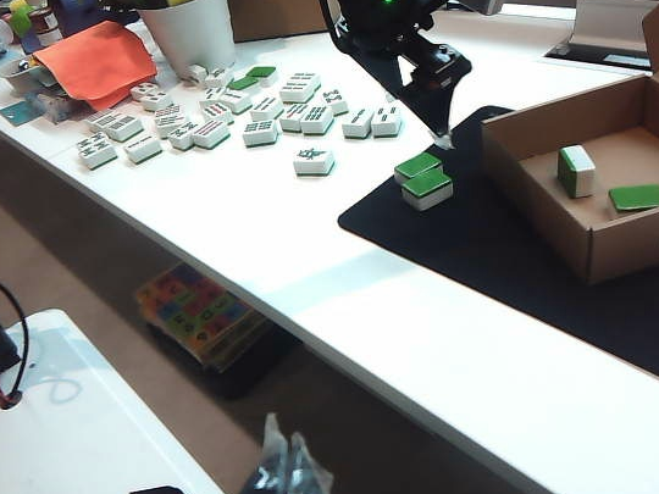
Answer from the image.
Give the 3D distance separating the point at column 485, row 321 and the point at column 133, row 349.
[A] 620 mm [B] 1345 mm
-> [B] 1345 mm
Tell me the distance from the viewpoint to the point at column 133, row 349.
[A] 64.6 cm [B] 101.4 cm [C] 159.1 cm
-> [C] 159.1 cm
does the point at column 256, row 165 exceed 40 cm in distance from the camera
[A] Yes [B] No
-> [A] Yes
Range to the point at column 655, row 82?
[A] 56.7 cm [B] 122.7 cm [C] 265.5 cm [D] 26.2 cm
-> [A] 56.7 cm
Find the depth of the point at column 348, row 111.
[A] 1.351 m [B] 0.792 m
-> [B] 0.792 m
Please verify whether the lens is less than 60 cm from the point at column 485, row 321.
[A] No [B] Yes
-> [B] Yes
